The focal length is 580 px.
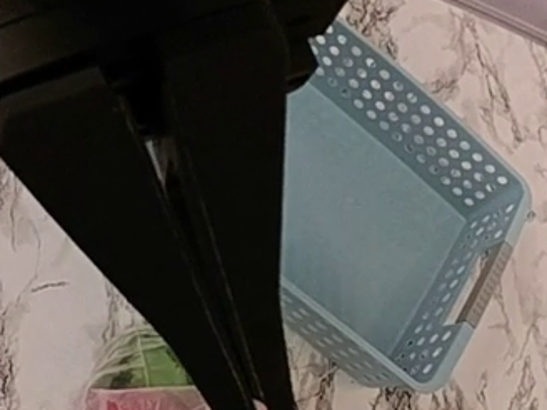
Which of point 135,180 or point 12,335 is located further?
point 12,335

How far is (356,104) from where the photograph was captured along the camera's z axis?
501 mm

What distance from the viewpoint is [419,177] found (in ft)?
1.699

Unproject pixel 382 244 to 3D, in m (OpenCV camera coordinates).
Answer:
(0.093, 0.033, 0.481)

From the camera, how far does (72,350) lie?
1.230 ft

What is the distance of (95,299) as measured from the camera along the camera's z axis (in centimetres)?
39.3

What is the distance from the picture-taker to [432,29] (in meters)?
0.606

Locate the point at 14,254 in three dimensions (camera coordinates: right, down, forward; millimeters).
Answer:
(-187, 35, 384)

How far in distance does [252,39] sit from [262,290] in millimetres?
40

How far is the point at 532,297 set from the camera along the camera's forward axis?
0.519m

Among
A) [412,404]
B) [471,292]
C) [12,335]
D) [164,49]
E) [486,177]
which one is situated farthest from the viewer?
[486,177]

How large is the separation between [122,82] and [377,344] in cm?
39.8

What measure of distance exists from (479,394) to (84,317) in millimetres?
335

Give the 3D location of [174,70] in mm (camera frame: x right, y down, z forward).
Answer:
(-14, -19, 78)

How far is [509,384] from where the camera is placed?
0.477 m

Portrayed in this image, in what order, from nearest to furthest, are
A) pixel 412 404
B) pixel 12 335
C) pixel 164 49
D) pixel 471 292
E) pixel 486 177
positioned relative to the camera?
pixel 164 49 < pixel 12 335 < pixel 471 292 < pixel 412 404 < pixel 486 177

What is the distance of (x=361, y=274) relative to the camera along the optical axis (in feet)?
1.523

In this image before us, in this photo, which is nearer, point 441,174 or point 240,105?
point 240,105

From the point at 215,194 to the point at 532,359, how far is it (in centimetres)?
50.4

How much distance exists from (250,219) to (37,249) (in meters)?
0.348

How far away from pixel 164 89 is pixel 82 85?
1.2 cm

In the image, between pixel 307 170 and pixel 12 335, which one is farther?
pixel 307 170

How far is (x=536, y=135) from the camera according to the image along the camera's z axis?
60.1 centimetres
